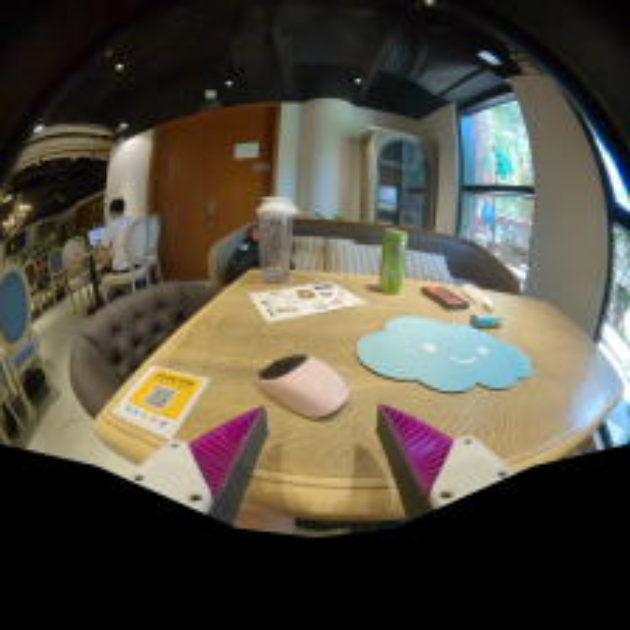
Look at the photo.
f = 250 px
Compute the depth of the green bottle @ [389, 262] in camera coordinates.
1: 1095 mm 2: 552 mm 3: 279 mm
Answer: 2
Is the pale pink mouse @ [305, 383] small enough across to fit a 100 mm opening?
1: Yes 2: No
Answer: 1
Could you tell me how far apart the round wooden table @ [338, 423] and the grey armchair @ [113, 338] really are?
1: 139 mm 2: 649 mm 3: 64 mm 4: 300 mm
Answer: 2
